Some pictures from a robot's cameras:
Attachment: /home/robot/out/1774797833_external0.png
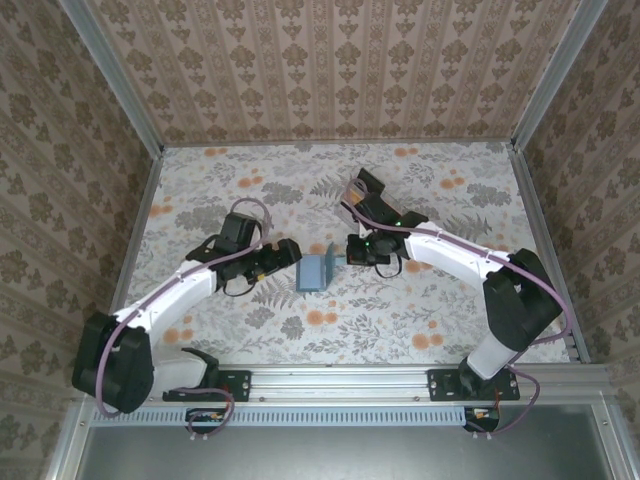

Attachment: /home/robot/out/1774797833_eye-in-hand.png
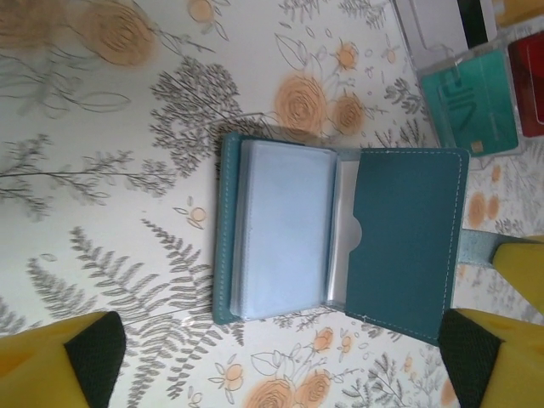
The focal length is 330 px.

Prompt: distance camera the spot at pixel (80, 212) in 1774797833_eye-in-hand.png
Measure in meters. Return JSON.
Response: {"estimate_m": 0.143}

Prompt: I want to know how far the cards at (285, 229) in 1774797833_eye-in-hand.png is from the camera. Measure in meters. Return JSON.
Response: {"estimate_m": 0.187}

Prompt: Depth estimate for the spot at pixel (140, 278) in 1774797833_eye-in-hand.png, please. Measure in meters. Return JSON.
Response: {"estimate_m": 0.161}

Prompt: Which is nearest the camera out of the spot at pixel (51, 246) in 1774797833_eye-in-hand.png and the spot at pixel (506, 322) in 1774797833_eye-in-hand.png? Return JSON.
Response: {"estimate": "spot at pixel (506, 322) in 1774797833_eye-in-hand.png"}

